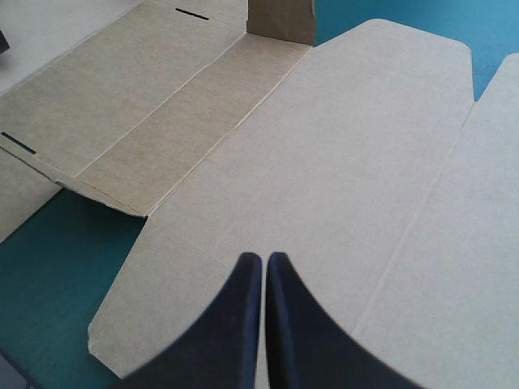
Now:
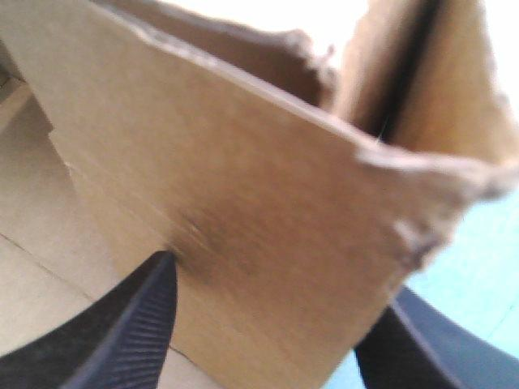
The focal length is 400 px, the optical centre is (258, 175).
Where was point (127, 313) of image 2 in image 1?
on the gripper
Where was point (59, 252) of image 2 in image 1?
[199, 132]
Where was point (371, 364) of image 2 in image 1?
on the gripper
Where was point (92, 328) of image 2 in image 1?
on the gripper
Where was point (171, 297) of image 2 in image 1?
on the gripper
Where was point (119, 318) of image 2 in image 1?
on the gripper
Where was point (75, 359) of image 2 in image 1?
on the gripper
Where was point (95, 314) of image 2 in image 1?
on the gripper
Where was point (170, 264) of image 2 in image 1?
on the gripper
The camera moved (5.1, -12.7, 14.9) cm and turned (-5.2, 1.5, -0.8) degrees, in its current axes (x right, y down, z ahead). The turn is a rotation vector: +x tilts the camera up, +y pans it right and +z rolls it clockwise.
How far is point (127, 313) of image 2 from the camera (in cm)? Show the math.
Same point in image 1: it moves with the camera, so can't triangulate
Depth by eye ~ 8.3 cm
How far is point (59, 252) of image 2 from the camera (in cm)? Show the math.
Same point in image 1: (199, 132)
Lens distortion: small
Corrected for the turn = (199, 132) rotated by (5.2, -1.5, 0.8) degrees = (188, 94)
Shift in y = 94 - 252 = -158 px
Pixels from centre = 94 - 175 = -81 px
Depth = (focal length * move down - pixels from centre * move ahead) / shift = (400 * (-12.7) - (-81) * 14.9) / (-158) = (-5080 - (-1206.9)) / (-158) = -3873.1 / (-158) = 24.5 cm
